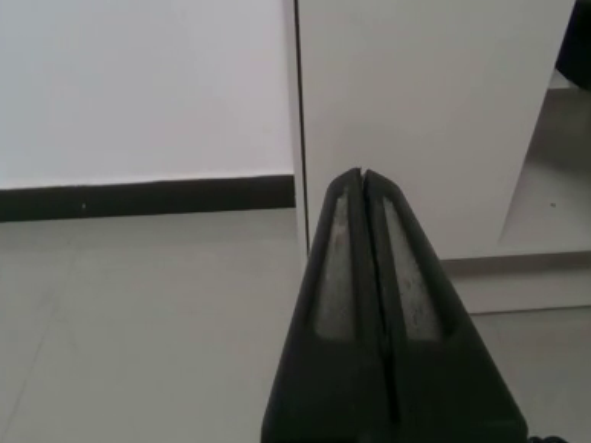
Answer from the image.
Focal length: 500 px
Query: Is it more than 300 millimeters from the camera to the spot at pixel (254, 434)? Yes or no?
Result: yes
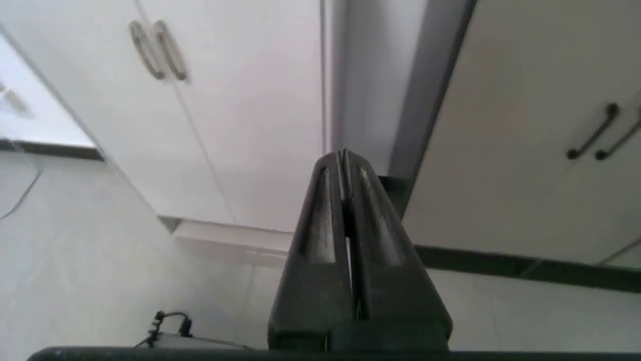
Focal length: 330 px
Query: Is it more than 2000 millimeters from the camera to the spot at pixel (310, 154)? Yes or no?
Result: no
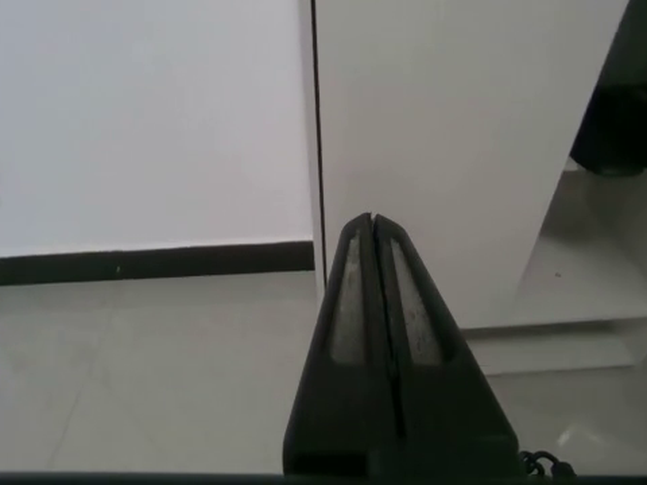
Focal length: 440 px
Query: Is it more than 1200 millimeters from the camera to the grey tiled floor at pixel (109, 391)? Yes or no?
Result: no
